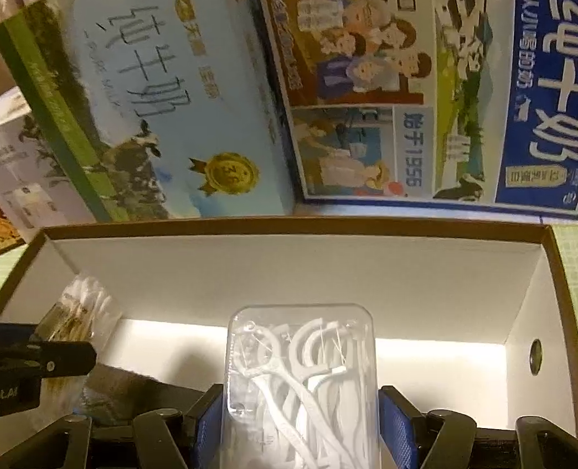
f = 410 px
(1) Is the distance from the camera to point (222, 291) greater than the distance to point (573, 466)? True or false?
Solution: True
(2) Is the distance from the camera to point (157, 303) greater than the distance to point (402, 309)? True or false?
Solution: True
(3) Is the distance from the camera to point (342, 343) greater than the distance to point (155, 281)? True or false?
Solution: False
